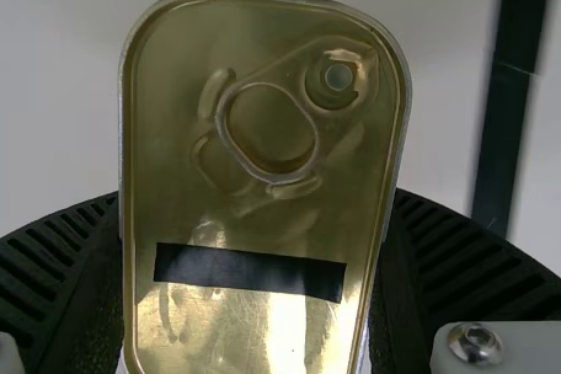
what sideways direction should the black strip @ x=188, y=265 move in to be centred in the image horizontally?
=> right
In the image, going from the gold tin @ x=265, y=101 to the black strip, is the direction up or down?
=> down
